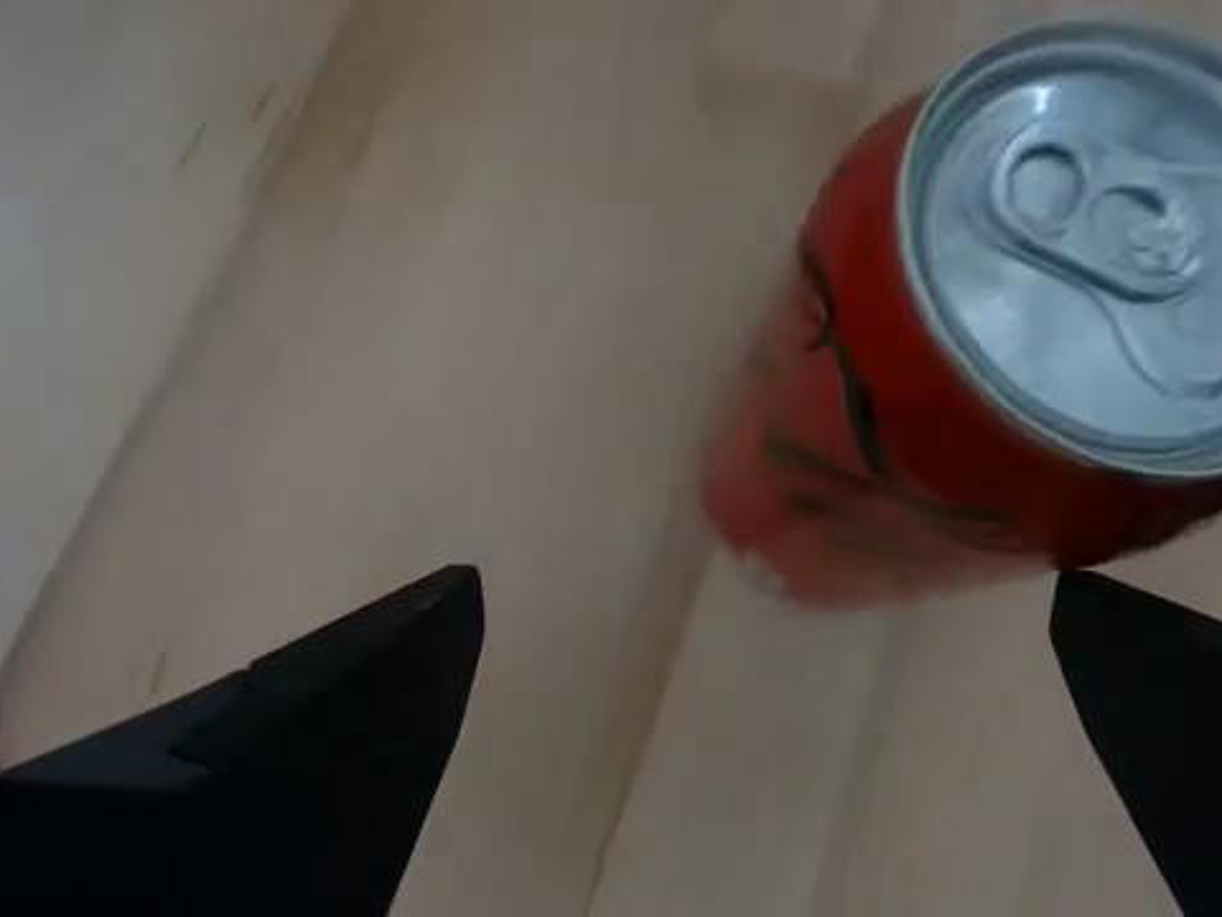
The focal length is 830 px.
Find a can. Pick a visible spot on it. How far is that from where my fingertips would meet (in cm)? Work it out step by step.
Where the fingertips would meet: at (776, 610), depth ≈ 11.0 cm
Can: at (1060, 342), depth ≈ 8.6 cm
Ahead = object depth - fingertip depth = 8.6 - 11.0 = -2.4 cm
Right of the fingertips ≈ 2.7 cm
Down from the fingertips ≈ -3.2 cm
Straight-line distance = √(ahead² + right² + down²) = √((-2.4)² + 2.7² + (-3.2)²) = 4.8 cm
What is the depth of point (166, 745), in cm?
6.0
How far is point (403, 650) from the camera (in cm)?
8.3
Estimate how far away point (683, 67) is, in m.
0.230
